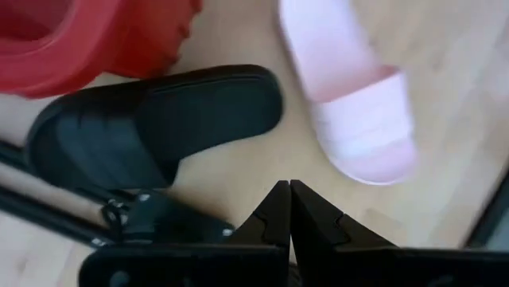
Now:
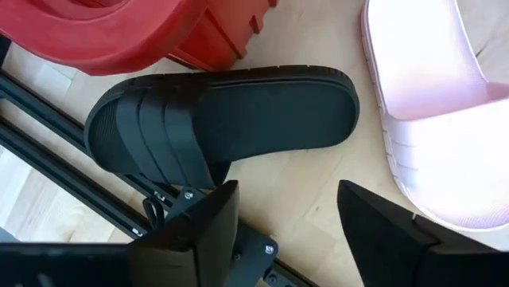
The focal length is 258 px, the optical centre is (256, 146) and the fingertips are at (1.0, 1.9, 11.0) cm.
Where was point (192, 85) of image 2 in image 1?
[131, 94]
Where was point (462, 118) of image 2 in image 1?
[363, 95]
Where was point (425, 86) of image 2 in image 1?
[338, 71]
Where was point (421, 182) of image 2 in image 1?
[344, 152]
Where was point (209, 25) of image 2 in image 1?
[137, 40]
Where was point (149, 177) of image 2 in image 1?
[101, 185]
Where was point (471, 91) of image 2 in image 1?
[371, 72]
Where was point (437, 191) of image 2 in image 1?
[357, 157]
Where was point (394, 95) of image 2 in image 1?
[318, 81]
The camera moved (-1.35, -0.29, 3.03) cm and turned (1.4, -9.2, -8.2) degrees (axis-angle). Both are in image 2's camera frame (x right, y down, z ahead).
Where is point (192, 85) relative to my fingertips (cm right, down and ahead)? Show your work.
Match in image 1: (131, 94)
Lens distortion: small
With the camera's turn undone = (131, 94) rotated by (-1.4, 9.2, 8.2) degrees = (187, 90)
Disparity in x = 187 - 192 = -5 px, too small to triangulate
Depth by eye ≈ 20.9 cm
Right of the camera = (x - centre x) × depth / focal length = (192 - 256) × 20.9 / 258 = -5.2 cm
Down from the camera = (y - centre y) × depth / focal length = (85 - 146) × 20.9 / 258 = -4.9 cm
Offset = (right, down, depth) - fingertips = (-5.2, -4.9, 20.9) - (1.0, 1.9, 11.0) = (-6.2, -6.8, 9.9) cm
Is that point where the fingertips would close? no
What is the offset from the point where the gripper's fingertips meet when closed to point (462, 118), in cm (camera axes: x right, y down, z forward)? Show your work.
Match in image 1: (363, 95)
Lens distortion: small
With the camera's turn undone = (363, 95) rotated by (-1.4, 9.2, 8.2) degrees = (421, 118)
Disparity in x = 421 - 462 = -41 px
Pixels from centre = 421 - 256 = 165 px
Depth = (focal length × move right - pixels from centre × move ahead) / disparity = (258 × (-1.35) - 165 × 3.03) / (-41) = (-348.3 - 499.95) / (-41) = -848.25 / (-41) = 20.7 cm
Right of the camera ≈ 16.7 cm
Down from the camera ≈ -2.2 cm
Offset = (right, down, depth) - fingertips = (16.7, -2.2, 20.7) - (1.0, 1.9, 11.0) = (15.7, -4.1, 9.7) cm
Is that point where the fingertips would close? no
